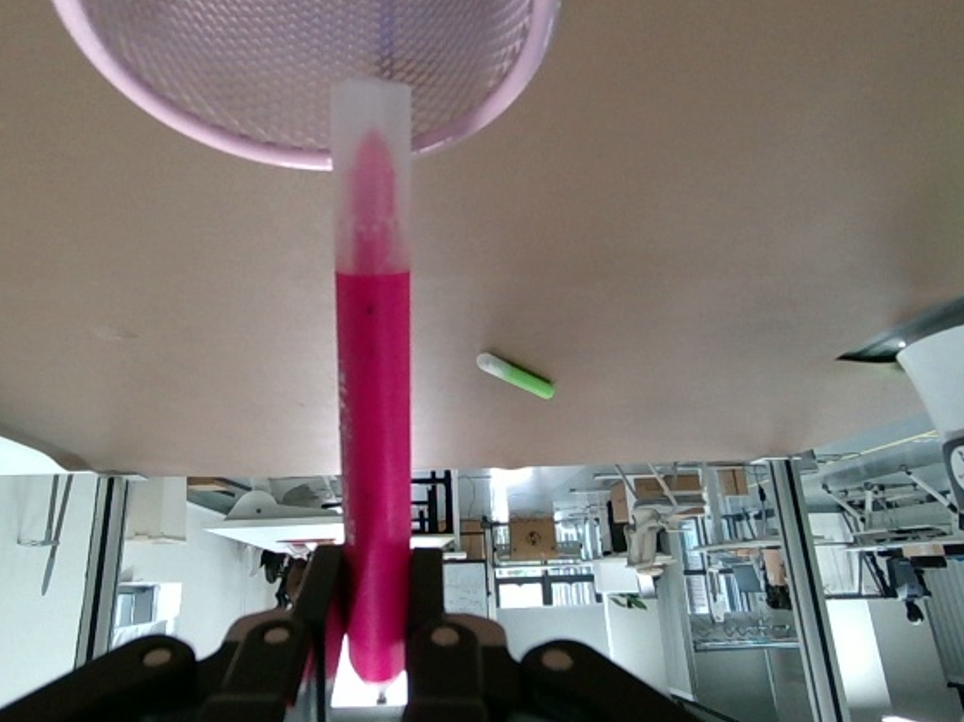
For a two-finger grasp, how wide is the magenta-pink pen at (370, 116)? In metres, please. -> Something like 0.014 metres.
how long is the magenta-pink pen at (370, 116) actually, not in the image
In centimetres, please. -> Best guess, 12.1 centimetres.
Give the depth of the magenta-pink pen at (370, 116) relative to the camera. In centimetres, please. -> That's 11.5 centimetres.
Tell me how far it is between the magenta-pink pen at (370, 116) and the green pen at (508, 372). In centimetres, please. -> Looks like 50.8 centimetres.
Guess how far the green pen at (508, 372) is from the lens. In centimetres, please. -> Maybe 61.2 centimetres.
